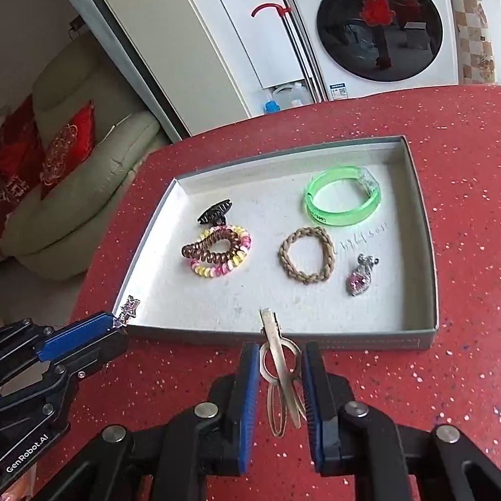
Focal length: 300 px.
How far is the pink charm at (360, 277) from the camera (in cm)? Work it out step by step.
Real span ≈ 3.5 cm
Opposite edges: (352, 295), (371, 256)
Span in the image = √((371 - 352)² + (295 - 256)²) = 43 px
Distance = focal length · real span / span in the image = 300 · 3.5 / 43 = 24.4 cm
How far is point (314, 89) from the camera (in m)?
1.023
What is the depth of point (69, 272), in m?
1.227
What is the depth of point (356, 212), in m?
0.261
